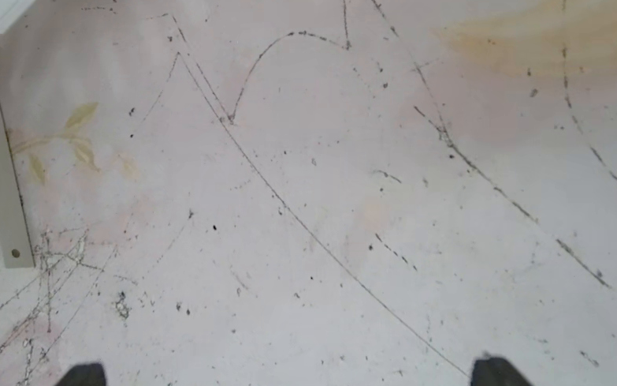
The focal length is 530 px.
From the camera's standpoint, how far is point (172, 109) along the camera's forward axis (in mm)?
293

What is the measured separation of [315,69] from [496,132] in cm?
8.8

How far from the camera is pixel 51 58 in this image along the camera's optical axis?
1.121ft

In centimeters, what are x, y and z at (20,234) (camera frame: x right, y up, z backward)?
(-18.1, -2.3, -33.3)

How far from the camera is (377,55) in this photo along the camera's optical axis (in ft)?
0.795

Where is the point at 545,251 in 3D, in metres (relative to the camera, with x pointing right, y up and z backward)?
(0.088, -0.018, -0.211)

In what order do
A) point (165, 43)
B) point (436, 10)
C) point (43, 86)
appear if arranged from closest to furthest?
1. point (436, 10)
2. point (165, 43)
3. point (43, 86)

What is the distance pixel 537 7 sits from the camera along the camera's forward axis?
0.213 m

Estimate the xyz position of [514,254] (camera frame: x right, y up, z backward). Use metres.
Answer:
(0.079, -0.020, -0.215)

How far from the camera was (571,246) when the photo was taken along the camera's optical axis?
0.207m

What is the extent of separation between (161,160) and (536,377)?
200mm

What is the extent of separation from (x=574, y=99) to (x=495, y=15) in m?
0.045

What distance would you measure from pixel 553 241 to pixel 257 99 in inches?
5.72

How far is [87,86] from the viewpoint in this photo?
32.5 cm

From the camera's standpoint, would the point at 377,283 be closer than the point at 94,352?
Yes

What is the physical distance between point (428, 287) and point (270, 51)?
0.129 m

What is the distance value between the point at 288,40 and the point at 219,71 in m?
0.044

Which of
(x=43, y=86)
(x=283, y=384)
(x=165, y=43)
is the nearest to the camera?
(x=283, y=384)

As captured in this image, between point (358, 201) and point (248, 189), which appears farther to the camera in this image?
point (248, 189)

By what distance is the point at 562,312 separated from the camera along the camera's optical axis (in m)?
0.208

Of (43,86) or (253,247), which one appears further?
(43,86)

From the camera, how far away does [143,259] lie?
11.63 inches

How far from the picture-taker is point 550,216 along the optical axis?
8.27 inches
